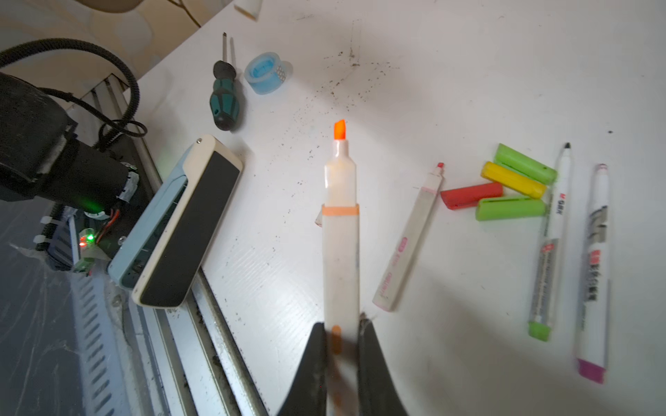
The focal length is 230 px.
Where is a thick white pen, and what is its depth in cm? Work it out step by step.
Location: (544, 298)
Endpoints: (538, 339), (570, 144)
Size in the image = sqrt((570 - 538)^2 + (339 - 144)^2) = 198 px
Physical size ≈ 13.4 cm
Depth = focal length * physical size / size in the image = 230 * 13.4 / 198 = 15.6 cm
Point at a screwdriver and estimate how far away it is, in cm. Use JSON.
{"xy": [225, 107], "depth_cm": 27.2}
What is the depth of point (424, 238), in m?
0.182
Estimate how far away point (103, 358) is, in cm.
21.0
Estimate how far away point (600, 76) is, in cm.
19.5
